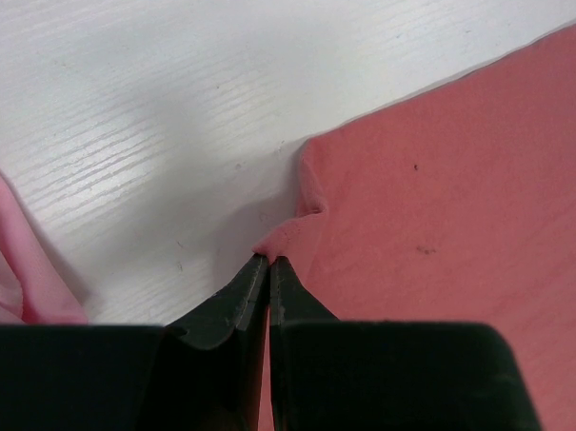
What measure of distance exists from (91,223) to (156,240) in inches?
1.20

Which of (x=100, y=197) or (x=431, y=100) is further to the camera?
(x=431, y=100)

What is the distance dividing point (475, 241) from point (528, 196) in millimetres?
48

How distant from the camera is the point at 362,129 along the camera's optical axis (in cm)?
20.1

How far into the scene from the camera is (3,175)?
0.523ft

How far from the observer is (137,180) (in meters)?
0.17

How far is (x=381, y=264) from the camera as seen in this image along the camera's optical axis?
223mm

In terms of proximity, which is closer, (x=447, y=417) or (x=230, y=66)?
(x=447, y=417)

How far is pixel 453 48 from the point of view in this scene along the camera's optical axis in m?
0.21

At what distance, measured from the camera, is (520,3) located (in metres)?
0.21

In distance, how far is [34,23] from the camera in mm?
152

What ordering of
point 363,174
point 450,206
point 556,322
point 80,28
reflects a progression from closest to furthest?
point 80,28
point 363,174
point 450,206
point 556,322

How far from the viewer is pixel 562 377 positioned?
0.29 metres

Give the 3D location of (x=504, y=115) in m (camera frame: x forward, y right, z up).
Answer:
(0.225, 0.131, 0.060)

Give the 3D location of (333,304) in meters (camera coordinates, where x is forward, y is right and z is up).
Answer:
(0.220, 0.027, -0.053)

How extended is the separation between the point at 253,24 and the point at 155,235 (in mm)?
112

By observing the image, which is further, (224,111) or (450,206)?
(450,206)

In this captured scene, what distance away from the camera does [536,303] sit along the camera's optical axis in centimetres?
26.7

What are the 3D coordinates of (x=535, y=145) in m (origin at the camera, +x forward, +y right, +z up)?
(0.236, 0.158, 0.045)

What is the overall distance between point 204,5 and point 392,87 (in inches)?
4.09

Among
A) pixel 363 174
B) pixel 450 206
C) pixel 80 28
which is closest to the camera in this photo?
pixel 80 28

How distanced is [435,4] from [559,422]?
0.34 m

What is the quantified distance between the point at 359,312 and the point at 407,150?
100 millimetres
